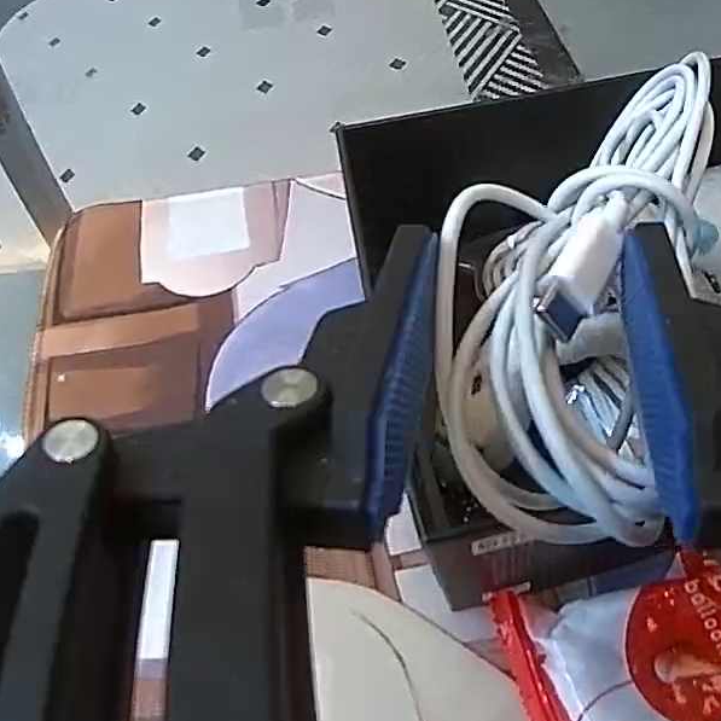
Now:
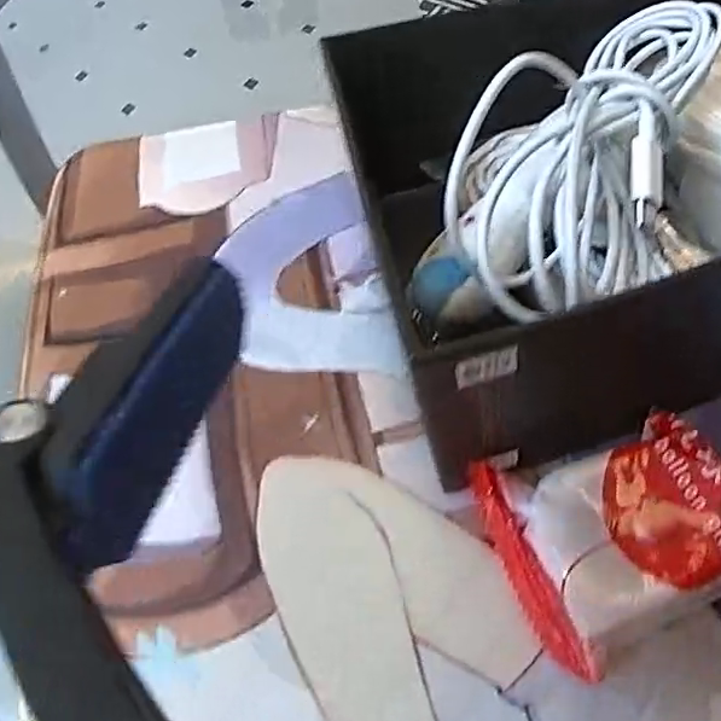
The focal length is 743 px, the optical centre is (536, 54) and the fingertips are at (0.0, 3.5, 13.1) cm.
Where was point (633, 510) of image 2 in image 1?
[656, 653]
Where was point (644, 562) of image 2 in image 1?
[665, 706]
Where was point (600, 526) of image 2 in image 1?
[622, 667]
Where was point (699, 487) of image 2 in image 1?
out of view
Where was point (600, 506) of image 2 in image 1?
[624, 647]
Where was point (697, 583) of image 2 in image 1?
out of view
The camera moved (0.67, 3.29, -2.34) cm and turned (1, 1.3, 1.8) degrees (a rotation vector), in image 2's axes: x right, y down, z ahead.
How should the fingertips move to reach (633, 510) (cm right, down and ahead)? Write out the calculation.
In image 1: (656, 653)
Lens distortion: too large to triangulate
Depth by eye ≈ 15.1 cm
Right of the camera ≈ 2.3 cm
Down from the camera ≈ 10.8 cm
Offset = (right, down, depth) - fingertips = (2.3, 10.8, 15.1) - (0.0, 3.5, 13.1) = (2.3, 7.3, 2.0) cm
Would the fingertips close on that exact spot? no
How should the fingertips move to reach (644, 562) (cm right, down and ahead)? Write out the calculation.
In image 1: (665, 706)
Lens distortion: too large to triangulate
Depth by eye ≈ 13.8 cm
Right of the camera ≈ 2.4 cm
Down from the camera ≈ 11.5 cm
Offset = (right, down, depth) - fingertips = (2.4, 11.5, 13.8) - (0.0, 3.5, 13.1) = (2.4, 8.0, 0.7) cm
Would the fingertips close on that exact spot? no
